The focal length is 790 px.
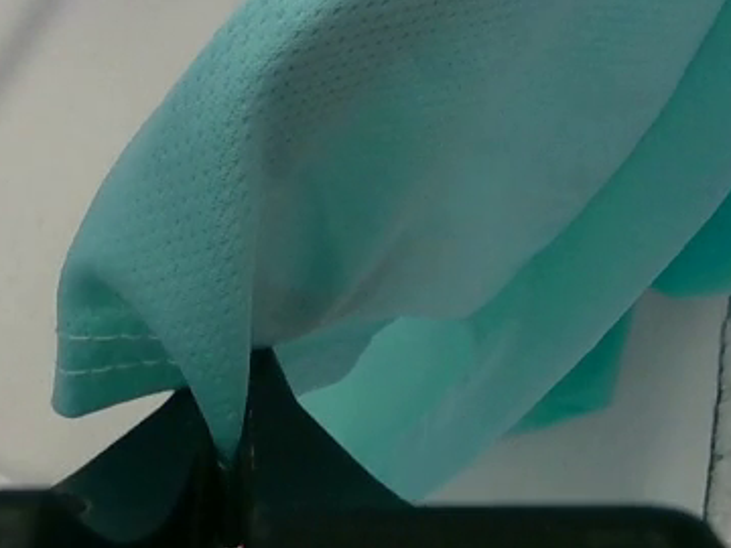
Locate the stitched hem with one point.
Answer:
[110, 358]

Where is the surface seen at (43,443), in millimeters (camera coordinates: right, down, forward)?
(-182, 96, 432)

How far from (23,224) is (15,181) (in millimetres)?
35

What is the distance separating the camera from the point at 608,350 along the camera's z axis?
0.48m

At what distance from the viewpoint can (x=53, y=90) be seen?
0.54 m

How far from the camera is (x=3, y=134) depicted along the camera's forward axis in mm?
522

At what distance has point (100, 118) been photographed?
0.53 m

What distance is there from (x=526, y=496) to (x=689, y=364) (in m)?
0.13

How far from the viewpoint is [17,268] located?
0.48 metres

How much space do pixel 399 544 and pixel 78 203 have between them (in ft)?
1.66

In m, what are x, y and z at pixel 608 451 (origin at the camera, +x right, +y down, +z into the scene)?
(0.132, 0.098, 0.455)

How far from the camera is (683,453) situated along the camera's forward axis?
1.500ft

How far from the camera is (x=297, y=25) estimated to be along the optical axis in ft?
0.30

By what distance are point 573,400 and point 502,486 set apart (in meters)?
0.07

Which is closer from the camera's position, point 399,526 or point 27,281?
point 399,526

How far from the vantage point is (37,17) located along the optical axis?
0.57 metres
